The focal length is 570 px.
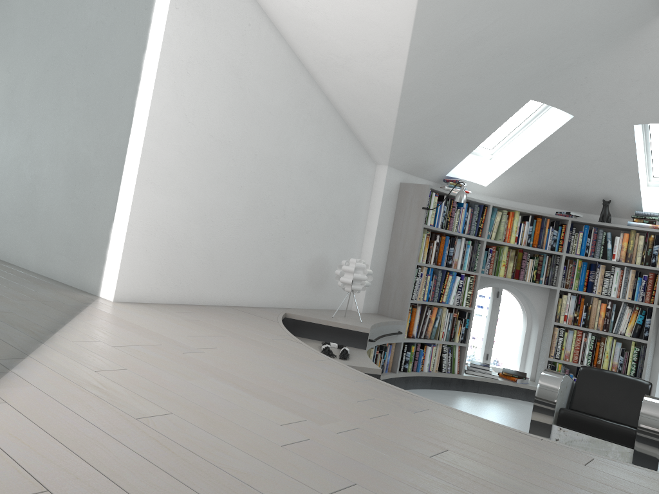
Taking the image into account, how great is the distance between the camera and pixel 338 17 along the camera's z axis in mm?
4048

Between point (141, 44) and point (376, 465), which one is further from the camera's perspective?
point (141, 44)

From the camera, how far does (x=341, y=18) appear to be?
13.3 ft

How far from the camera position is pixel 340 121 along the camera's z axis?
519 centimetres

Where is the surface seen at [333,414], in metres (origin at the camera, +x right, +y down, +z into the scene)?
(0.02, 0.67, 2.06)

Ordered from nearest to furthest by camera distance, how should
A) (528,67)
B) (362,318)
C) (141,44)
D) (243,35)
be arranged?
(141,44) < (243,35) < (528,67) < (362,318)

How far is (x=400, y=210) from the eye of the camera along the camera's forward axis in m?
5.80

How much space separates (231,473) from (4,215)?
4.26 m

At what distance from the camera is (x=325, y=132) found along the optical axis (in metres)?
5.04

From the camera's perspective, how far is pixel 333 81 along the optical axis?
15.6 ft

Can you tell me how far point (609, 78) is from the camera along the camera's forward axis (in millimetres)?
5045

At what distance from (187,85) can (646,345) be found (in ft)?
17.4

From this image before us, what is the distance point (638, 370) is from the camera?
5880 millimetres

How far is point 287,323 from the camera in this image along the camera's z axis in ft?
15.1

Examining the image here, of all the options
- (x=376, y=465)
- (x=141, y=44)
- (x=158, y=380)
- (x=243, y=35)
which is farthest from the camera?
(x=243, y=35)

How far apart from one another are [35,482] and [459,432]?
1.45 metres

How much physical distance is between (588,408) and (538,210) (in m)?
2.82

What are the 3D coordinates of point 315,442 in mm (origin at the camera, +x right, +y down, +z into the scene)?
(-44, 648, 1739)

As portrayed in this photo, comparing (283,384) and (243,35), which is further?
(243,35)

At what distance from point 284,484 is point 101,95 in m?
3.46

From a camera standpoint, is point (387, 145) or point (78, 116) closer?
point (78, 116)

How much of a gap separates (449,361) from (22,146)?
457cm

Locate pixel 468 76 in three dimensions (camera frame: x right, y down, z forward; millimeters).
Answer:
(1116, -1226, 4568)
